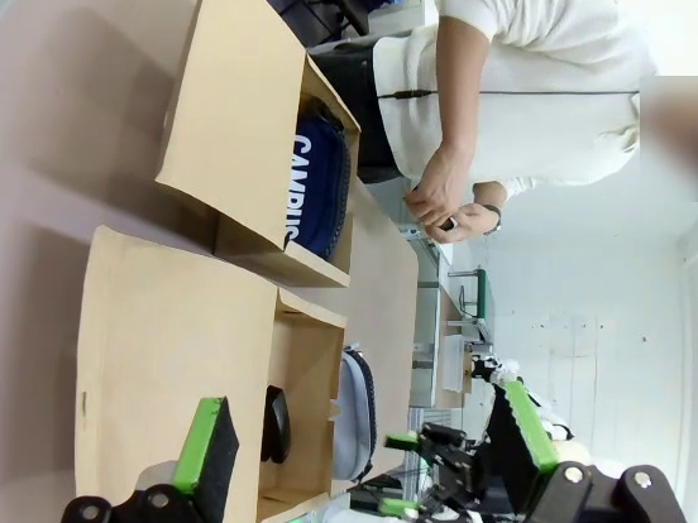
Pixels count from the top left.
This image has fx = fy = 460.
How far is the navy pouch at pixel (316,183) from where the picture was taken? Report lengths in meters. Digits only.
0.575
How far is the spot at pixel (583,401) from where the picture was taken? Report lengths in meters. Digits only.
2.930
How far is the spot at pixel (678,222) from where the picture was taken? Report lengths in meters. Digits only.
2.863
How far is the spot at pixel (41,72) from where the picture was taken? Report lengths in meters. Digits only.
0.269
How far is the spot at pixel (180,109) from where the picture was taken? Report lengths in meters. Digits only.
0.284
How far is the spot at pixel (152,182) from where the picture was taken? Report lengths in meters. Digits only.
0.389
